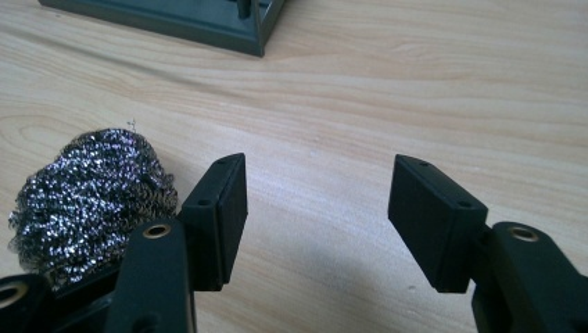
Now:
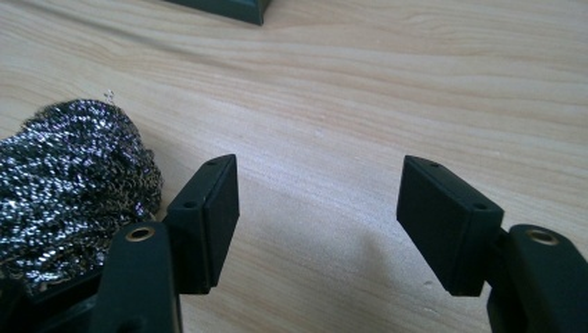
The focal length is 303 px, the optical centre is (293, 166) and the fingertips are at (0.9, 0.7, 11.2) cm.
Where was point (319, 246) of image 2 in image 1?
[312, 255]
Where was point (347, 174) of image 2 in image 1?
[338, 190]
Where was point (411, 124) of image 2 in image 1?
[397, 143]
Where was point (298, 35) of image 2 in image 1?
[296, 65]
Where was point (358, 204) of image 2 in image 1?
[348, 217]
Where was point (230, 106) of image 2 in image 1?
[234, 130]
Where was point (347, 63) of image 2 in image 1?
[339, 89]
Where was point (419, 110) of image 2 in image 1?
[405, 130]
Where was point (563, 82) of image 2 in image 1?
[538, 102]
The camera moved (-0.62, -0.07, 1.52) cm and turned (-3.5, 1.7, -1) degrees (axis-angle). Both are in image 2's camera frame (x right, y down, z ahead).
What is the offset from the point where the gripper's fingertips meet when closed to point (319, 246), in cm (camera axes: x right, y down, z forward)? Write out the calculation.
In image 1: (312, 255)
Lens distortion: small
Corrected for the turn = (312, 255) rotated by (3.5, -1.7, 1) degrees = (301, 235)
Parallax in x = 301 − 319 = -18 px
Pixels from centre = 301 − 293 = 8 px
Depth = (focal length × move right − pixels from centre × move ahead) ÷ parallax = (303 × (-0.62) − 8 × 1.52) ÷ (-18) = (-187.86 − 12.16) ÷ (-18) = -200.02 ÷ (-18) = 11.1 cm
Right of the camera = (x − centre x) × depth ÷ focal length = (319 − 293) × 11.1 ÷ 303 = 1.0 cm
Down from the camera = (y − centre y) × depth ÷ focal length = (246 − 166) × 11.1 ÷ 303 = 2.9 cm
From the fingertips = (right, down, depth) − fingertips = (1.0, 2.9, 11.1) − (0.9, 0.7, 11.2) = (0.1, 2.2, -0.1) cm
Between the fingers? no
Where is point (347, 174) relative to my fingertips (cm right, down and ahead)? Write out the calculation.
In image 1: (338, 190)
Lens distortion: small
Corrected for the turn = (338, 190) rotated by (3.5, -1.7, 1) degrees = (328, 172)
Parallax in x = 328 − 347 = -19 px
Pixels from centre = 328 − 293 = 35 px
Depth = (focal length × move right − pixels from centre × move ahead) ÷ parallax = (303 × (-0.62) − 35 × 1.52) ÷ (-19) = (-187.86 − 53.2) ÷ (-19) = -241.06 ÷ (-19) = 12.7 cm
Right of the camera = (x − centre x) × depth ÷ focal length = (347 − 293) × 12.7 ÷ 303 = 2.3 cm
Down from the camera = (y − centre y) × depth ÷ focal length = (174 − 166) × 12.7 ÷ 303 = 0.3 cm
From the fingertips = (right, down, depth) − fingertips = (2.3, 0.3, 12.7) − (0.9, 0.7, 11.2) = (1.4, -0.4, 1.5) cm
Between the fingers? maybe
